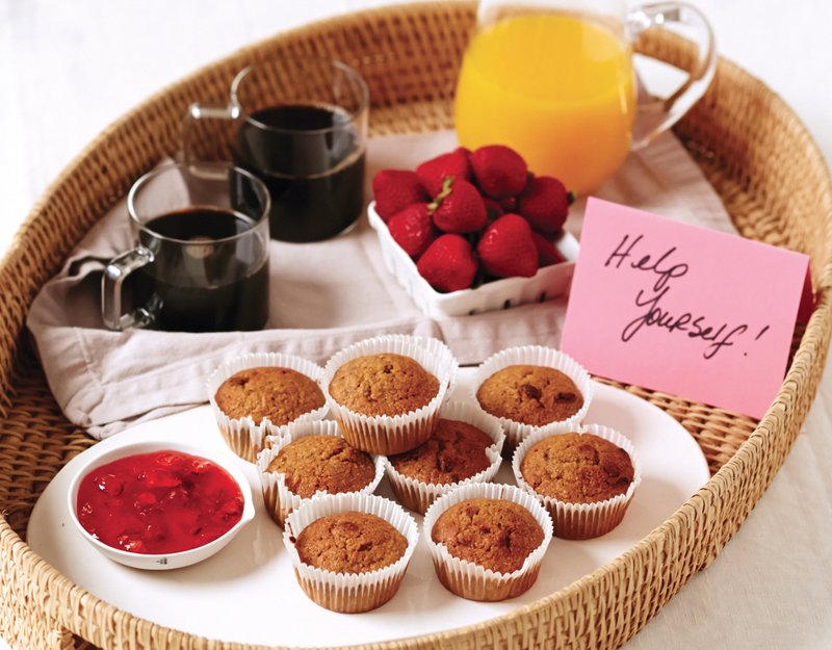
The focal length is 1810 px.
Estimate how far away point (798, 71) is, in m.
1.401
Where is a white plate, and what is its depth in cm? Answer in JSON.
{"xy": [273, 587], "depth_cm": 90.5}
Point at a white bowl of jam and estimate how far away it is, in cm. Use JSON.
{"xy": [159, 502], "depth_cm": 91.0}
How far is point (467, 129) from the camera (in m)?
1.194
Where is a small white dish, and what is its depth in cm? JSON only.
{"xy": [486, 291], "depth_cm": 106.3}
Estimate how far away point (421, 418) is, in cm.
93.7
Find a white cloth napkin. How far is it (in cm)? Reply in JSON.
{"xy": [308, 297], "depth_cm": 111.8}
